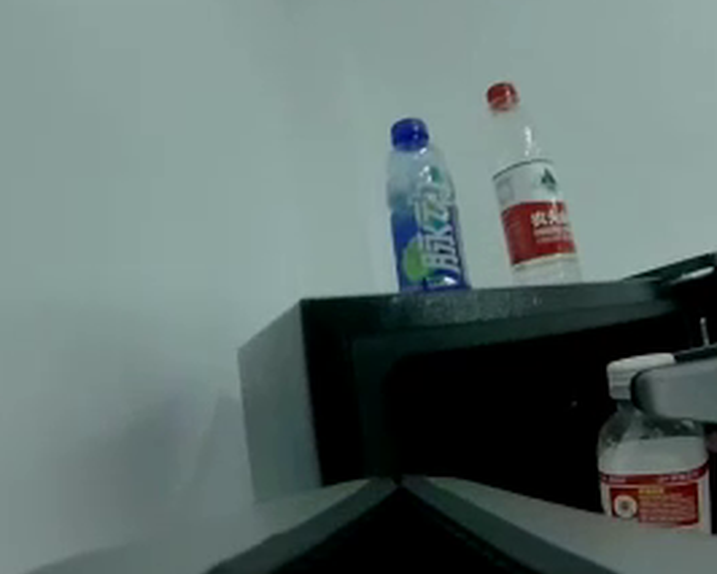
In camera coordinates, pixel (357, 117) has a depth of 34.1 inches.
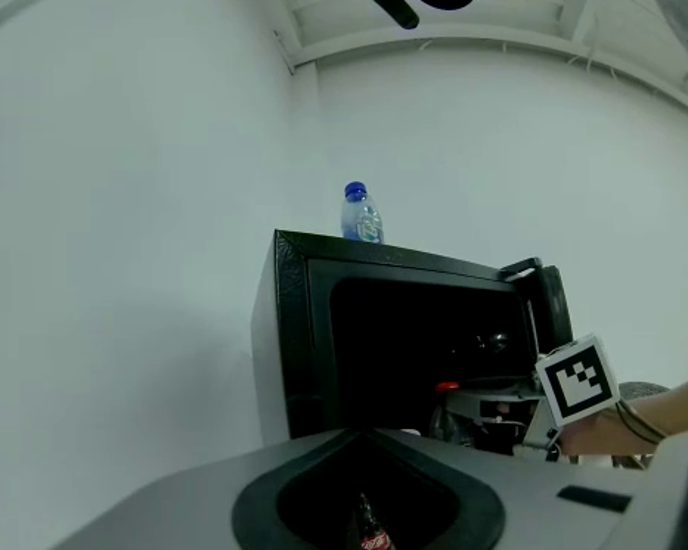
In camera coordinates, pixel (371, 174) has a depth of 35.6 inches.
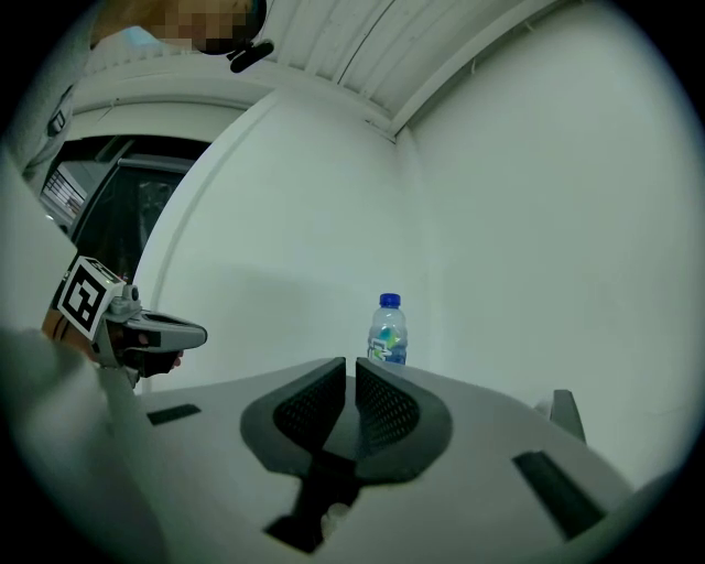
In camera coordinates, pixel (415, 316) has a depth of 25.5 inches.
